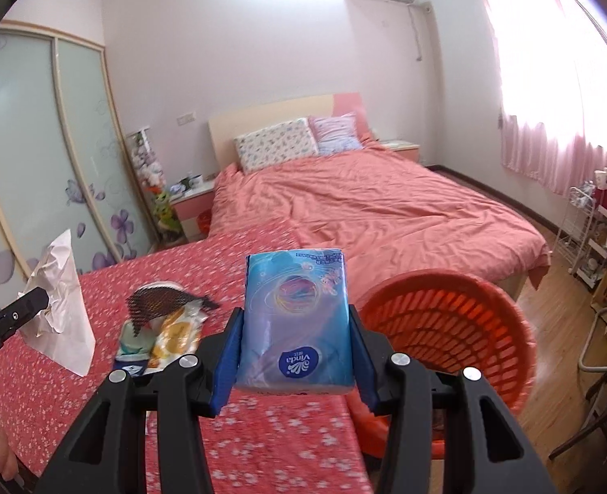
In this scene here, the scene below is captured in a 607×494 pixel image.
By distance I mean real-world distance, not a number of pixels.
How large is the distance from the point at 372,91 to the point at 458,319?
2.481 m

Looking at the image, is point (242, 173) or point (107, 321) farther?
point (242, 173)

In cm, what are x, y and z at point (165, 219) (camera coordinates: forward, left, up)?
(208.3, 128.7, 25.9)

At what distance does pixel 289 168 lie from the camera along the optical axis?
1.830m

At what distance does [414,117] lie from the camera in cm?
232.9

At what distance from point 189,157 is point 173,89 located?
2.250ft

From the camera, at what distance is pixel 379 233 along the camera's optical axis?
90.3 centimetres

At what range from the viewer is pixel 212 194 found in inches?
75.06

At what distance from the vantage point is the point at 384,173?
148.4 centimetres

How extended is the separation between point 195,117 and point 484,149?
2.811 meters

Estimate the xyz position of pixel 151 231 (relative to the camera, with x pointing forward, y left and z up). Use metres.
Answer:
(2.163, 1.511, 0.163)

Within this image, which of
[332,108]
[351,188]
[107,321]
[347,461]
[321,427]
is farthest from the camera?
[332,108]

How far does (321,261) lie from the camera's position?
116mm

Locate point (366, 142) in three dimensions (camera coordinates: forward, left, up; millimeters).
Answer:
(2111, -582, 959)

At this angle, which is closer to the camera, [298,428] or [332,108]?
[298,428]

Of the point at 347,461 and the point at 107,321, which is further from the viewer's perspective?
the point at 107,321

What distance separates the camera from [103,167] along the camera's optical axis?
142.2 centimetres

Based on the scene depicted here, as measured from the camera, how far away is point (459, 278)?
320 millimetres

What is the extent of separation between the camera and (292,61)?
1823 mm

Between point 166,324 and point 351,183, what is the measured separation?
4.318ft

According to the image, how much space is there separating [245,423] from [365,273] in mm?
583

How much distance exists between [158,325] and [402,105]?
2851 mm

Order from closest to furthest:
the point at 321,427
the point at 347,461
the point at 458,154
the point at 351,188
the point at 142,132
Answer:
the point at 347,461 < the point at 321,427 < the point at 351,188 < the point at 142,132 < the point at 458,154
